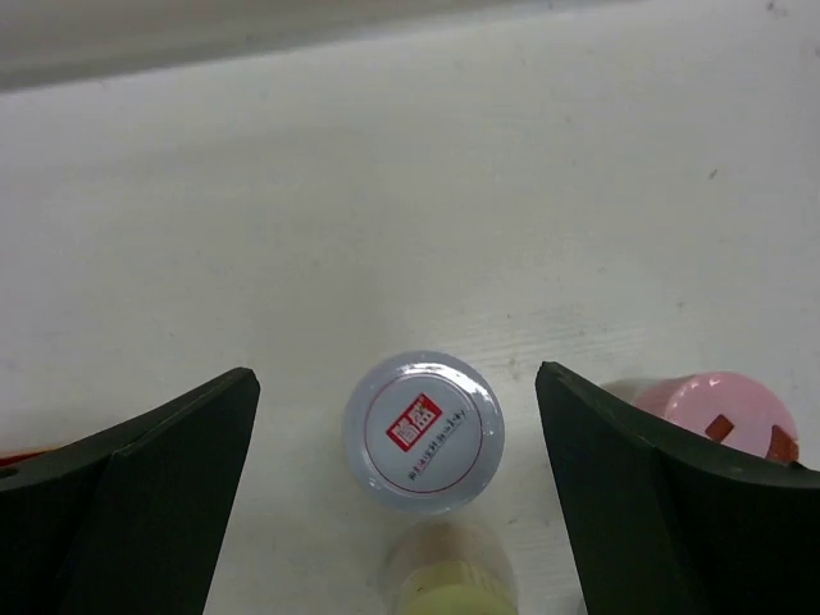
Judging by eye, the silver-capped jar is 18.8 centimetres from the camera.
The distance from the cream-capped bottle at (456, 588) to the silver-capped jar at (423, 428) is 5.4 centimetres.
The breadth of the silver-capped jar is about 6.0 centimetres.
